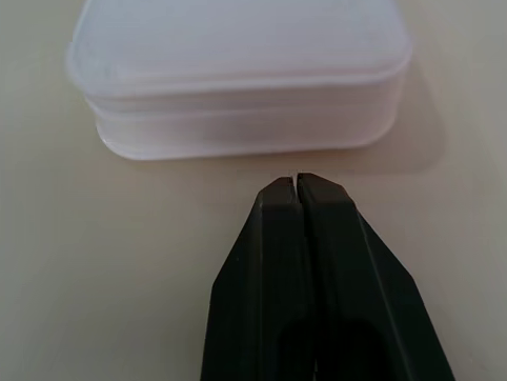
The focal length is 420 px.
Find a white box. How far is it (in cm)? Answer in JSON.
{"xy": [278, 68], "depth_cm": 8.8}
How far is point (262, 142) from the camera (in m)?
0.104
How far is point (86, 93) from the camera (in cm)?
8.8
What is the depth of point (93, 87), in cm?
8.8
